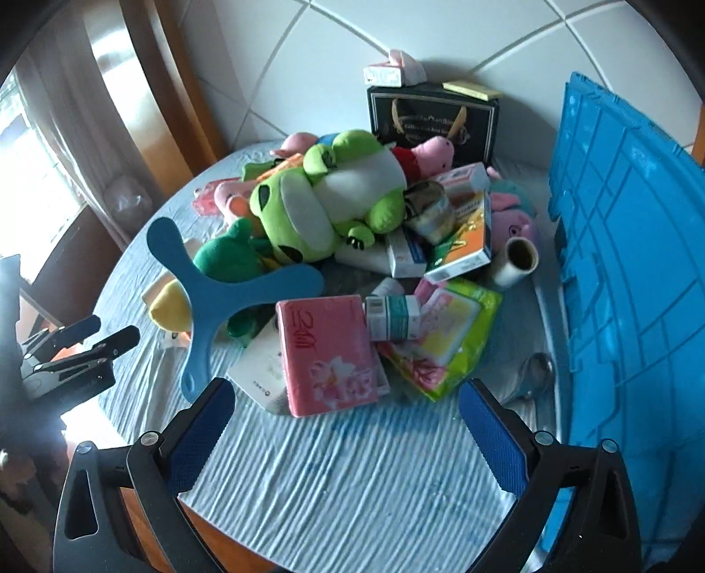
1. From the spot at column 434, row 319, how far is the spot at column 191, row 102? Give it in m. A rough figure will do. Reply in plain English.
Taking depth into account, the spot at column 434, row 319 and the spot at column 191, row 102 are 0.91 meters apart.
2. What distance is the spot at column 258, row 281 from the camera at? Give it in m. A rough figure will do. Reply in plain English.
The spot at column 258, row 281 lies at roughly 0.32 meters from the camera.
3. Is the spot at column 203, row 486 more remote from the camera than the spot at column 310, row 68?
no
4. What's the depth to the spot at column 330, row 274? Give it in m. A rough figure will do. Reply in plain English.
Measured from the camera, the spot at column 330, row 274 is 0.40 meters away.
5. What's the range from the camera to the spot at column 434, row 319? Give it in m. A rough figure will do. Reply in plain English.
The distance between the lens and the spot at column 434, row 319 is 0.30 meters.
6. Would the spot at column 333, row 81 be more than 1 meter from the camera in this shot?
no
